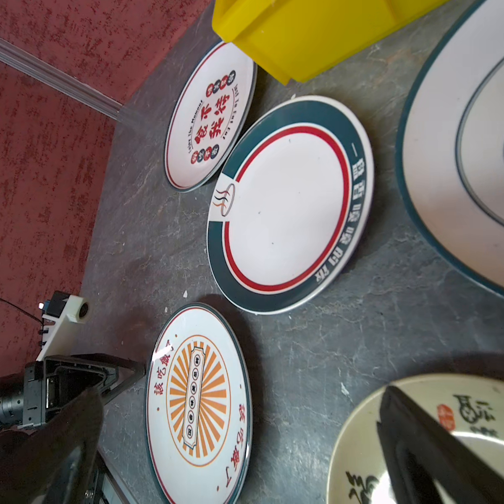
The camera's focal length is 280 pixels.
Gripper direction (vertical, image) to get closer to the plastic bin at column 298, row 37: up.
best vertical move in the frame to get away from the top plate at column 292, row 195: down
Side of the plastic bin at column 298, row 37 the gripper is on (as seen in the image): left
